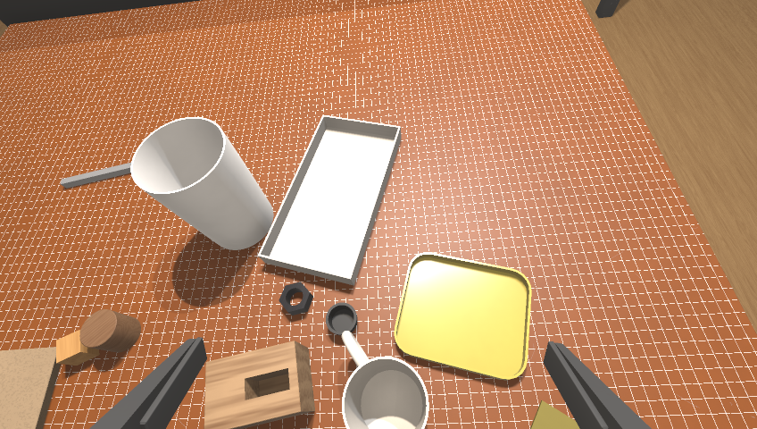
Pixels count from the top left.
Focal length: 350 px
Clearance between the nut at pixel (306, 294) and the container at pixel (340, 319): 2.8 centimetres
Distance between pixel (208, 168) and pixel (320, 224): 15.7 centimetres
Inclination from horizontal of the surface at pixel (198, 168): 88°
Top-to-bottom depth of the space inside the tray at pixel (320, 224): 2.2 centimetres
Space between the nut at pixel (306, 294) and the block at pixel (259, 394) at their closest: 4.0 centimetres
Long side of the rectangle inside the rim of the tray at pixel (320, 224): 22.7 centimetres
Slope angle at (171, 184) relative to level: 88°
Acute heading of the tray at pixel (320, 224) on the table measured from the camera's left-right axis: 74°
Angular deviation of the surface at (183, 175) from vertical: 2°
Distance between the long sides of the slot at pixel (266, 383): 1.9 centimetres
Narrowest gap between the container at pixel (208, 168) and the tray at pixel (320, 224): 1.4 centimetres
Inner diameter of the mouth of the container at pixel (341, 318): 2.9 centimetres
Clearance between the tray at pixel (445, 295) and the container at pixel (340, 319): 4.2 centimetres
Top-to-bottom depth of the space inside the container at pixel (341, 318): 1.5 centimetres
